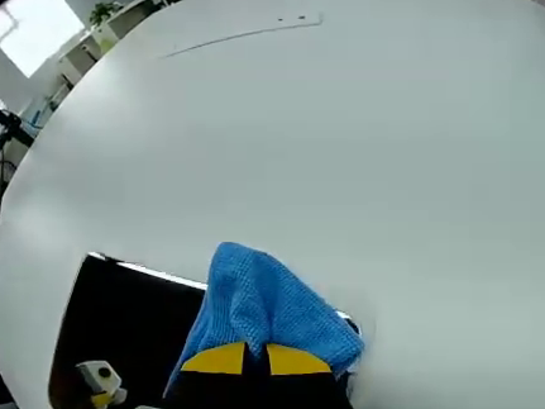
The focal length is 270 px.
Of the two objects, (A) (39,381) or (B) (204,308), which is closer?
(B) (204,308)

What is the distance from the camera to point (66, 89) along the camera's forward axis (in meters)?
3.125

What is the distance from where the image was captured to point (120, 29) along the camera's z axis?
264.9 centimetres

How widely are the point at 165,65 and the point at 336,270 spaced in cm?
41.5

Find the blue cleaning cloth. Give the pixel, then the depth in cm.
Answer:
(258, 304), 10.9 cm

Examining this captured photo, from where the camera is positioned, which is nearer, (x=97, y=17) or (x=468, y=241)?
(x=468, y=241)

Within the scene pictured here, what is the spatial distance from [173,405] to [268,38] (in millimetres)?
381

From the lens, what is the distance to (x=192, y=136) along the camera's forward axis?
0.774ft

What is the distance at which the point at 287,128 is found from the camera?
0.205 meters

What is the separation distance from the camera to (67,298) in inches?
7.09

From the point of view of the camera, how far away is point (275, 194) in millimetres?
175

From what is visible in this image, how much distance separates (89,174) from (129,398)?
26.3 cm

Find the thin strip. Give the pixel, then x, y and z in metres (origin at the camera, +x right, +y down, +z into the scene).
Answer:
(239,36), at (-0.042, -0.258, 0.346)

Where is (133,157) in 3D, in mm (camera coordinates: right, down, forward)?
(-145, -52, 251)

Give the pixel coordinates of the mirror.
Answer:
(132,323)

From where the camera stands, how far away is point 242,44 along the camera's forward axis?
32.3 cm

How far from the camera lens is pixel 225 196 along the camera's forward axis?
185 mm

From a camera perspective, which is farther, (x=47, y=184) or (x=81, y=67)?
(x=81, y=67)

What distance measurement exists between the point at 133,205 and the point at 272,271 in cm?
15.6

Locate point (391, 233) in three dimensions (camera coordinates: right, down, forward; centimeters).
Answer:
(6.8, 1.5, 14.0)
